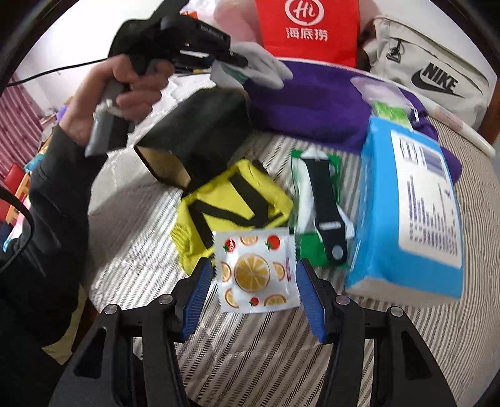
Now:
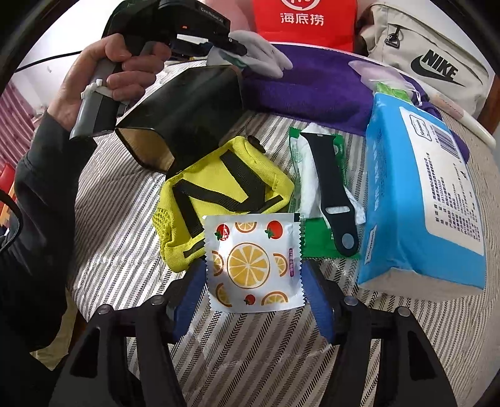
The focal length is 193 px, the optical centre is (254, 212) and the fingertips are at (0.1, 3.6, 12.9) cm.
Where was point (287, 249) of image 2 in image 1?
[285, 258]
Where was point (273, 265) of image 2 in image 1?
[273, 272]
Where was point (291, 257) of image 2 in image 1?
[288, 265]
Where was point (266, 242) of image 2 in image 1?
[266, 253]
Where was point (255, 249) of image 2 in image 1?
[257, 259]
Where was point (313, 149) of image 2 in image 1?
[310, 172]
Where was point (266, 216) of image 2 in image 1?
[266, 232]
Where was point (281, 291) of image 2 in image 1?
[280, 293]
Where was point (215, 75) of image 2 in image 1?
[223, 100]
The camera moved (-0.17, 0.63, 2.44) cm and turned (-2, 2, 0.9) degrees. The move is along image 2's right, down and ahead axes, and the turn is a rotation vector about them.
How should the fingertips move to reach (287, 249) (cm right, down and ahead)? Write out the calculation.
In image 1: (285, 258)
Lens distortion: small
Corrected for the turn = (285, 258) rotated by (2, -2, -0.9) degrees = (279, 250)
Shift in x = 279 - 287 = -8 px, too small to triangulate
Estimated depth ≈ 11.2 cm
Right of the camera = (x - centre x) · depth / focal length = (287 - 254) · 11.2 / 193 = 1.9 cm
Down from the camera = (y - centre y) · depth / focal length = (249 - 212) · 11.2 / 193 = 2.1 cm
From the fingertips = (right, down, depth) - fingertips = (1.9, 2.1, 11.2) - (0.1, 3.6, 12.9) = (1.8, -1.5, -1.7) cm
Between the fingers? no
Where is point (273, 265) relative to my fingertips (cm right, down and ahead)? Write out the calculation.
In image 1: (273, 272)
Lens distortion: small
Corrected for the turn = (273, 272) rotated by (2, -2, -0.9) degrees = (267, 264)
Shift in x = 267 - 273 = -6 px, too small to triangulate
Estimated depth ≈ 11.1 cm
Right of the camera = (x - centre x) · depth / focal length = (273 - 254) · 11.1 / 193 = 1.1 cm
Down from the camera = (y - centre y) · depth / focal length = (265 - 212) · 11.1 / 193 = 3.0 cm
From the fingertips = (right, down, depth) - fingertips = (1.1, 3.0, 11.1) - (0.1, 3.6, 12.9) = (1.0, -0.6, -1.8) cm
Between the fingers? yes
